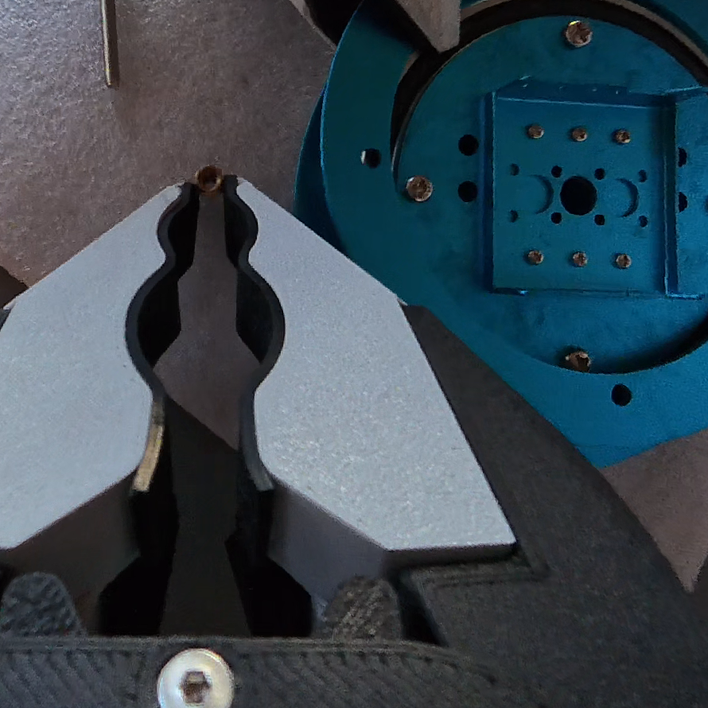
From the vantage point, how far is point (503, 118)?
0.142m

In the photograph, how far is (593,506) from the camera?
0.079 metres

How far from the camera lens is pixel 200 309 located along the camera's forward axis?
0.148 meters

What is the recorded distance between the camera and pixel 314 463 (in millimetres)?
76

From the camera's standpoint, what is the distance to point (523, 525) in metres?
0.075

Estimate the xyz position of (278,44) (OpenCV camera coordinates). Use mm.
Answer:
(-19, -81, 156)

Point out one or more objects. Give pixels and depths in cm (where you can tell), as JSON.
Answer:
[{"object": "small brass standoff", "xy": [208, 178]}, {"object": "long loose screw", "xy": [107, 14], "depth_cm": 13.8}, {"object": "blue round metal bearing assembly", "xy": [568, 192], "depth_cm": 15.3}]

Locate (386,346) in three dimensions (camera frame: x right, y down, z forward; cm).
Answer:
(0.3, -0.2, 9.2)

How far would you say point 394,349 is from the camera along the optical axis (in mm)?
92

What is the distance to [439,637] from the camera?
0.065m

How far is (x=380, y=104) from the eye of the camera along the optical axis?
131 millimetres
